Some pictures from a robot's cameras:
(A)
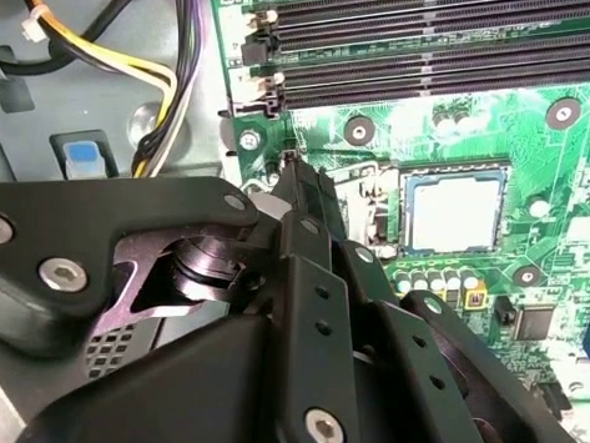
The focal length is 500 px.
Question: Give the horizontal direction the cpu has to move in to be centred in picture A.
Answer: left

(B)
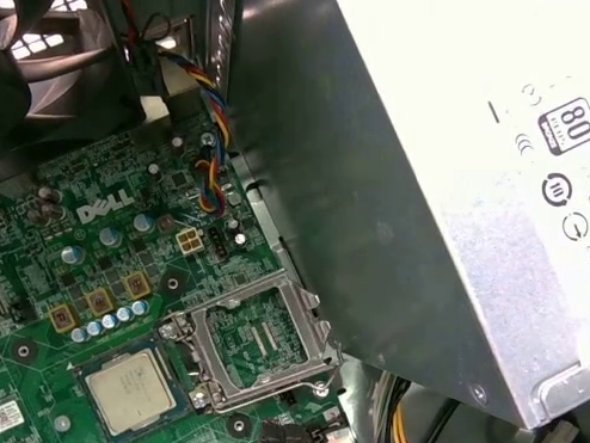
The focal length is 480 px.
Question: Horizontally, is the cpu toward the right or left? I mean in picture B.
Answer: left

